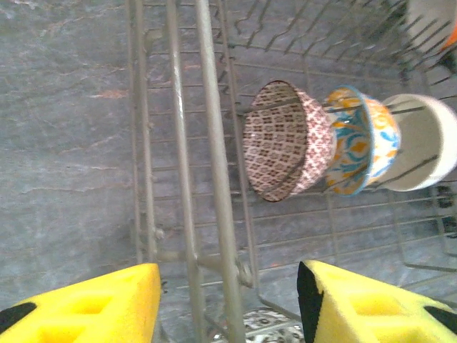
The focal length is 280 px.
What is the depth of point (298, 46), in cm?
42.6
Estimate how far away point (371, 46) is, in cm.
48.5
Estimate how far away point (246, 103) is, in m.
0.370
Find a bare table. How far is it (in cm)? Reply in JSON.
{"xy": [64, 128], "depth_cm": 28.5}
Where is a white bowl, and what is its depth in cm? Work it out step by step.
Position in the image: (421, 143)
Opposite edges: (411, 190), (425, 96)
Size in the image = √((425 - 411)² + (190 - 96)²) = 95 px
Real size ≈ 10.6 cm
Depth = focal length · real size / size in the image = 280 · 10.6 / 95 = 31.2 cm
